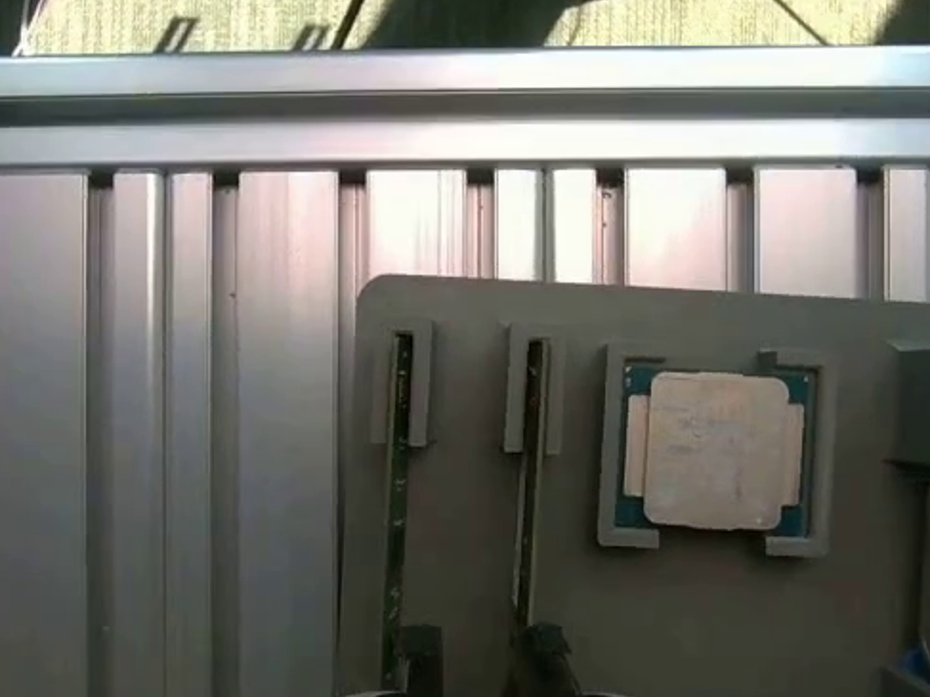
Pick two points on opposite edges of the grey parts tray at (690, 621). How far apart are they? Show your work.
Physical size ≈ 17.0 cm
Edges: (343, 551), (917, 581)
Size in pixels = √((917 − 343)² + (581 − 551)²) = 575 px
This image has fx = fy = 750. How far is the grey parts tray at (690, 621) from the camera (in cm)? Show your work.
Distance from the camera = focal length × physical size ÷ size in pixels = 750 × 17.0 ÷ 575 = 22.2 cm
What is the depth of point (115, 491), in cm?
23.5
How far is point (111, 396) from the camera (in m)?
0.23
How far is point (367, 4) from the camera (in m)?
1.08
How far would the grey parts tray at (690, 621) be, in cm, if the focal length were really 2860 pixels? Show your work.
Distance from the camera = focal length × physical size ÷ size in pixels = 2860 × 17.0 ÷ 575 = 84.6 cm
